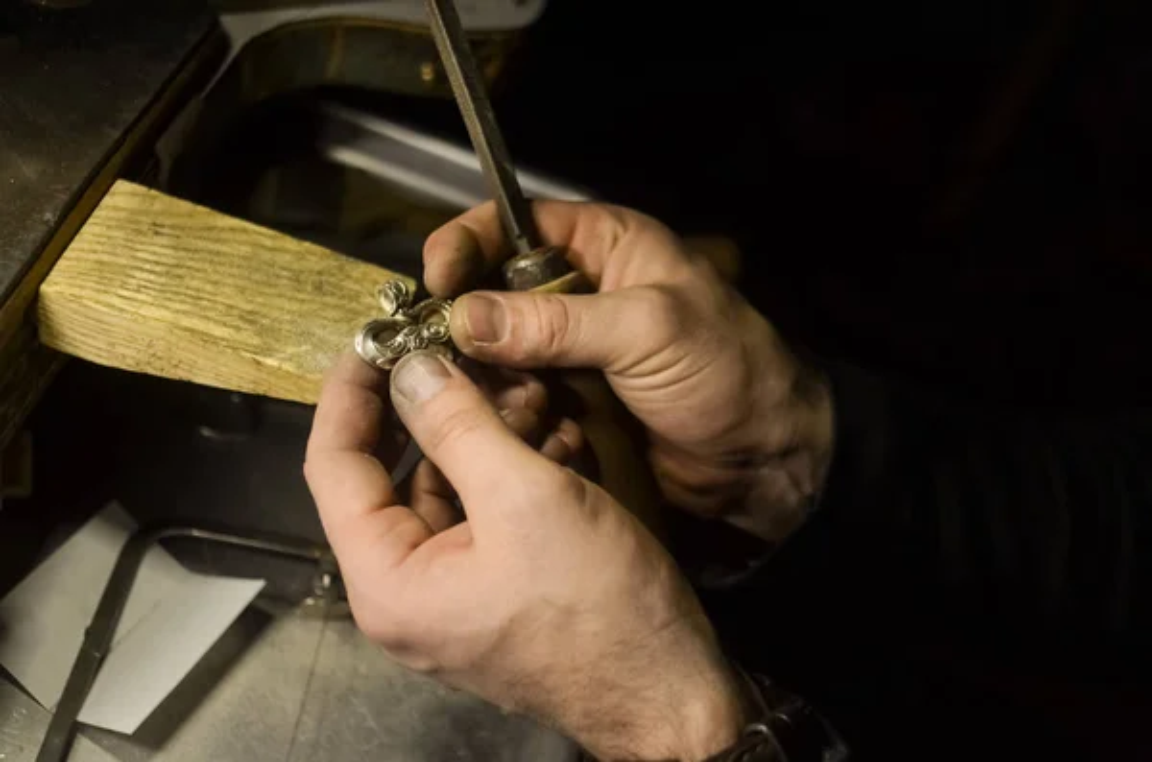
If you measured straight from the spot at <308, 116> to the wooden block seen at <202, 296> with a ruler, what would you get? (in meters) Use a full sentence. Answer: The real-world distance between the spot at <308, 116> and the wooden block seen at <202, 296> is approximately 0.191 meters.
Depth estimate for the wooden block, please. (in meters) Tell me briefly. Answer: The wooden block is at a depth of 0.515 meters.
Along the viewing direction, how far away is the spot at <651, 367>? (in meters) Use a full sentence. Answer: The spot at <651, 367> appears at a camera distance of 0.568 meters.
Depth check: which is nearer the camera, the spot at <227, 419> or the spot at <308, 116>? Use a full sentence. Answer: Checking the spot at <227, 419> against the spot at <308, 116>, the one with less depth is the spot at <227, 419>.
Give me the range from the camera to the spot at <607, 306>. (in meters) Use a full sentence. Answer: Along the camera's viewing axis, the spot at <607, 306> is 0.540 meters out.
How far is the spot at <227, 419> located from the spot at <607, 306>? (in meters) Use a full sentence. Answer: Taking depth into account, the spot at <227, 419> and the spot at <607, 306> are 0.154 meters apart.
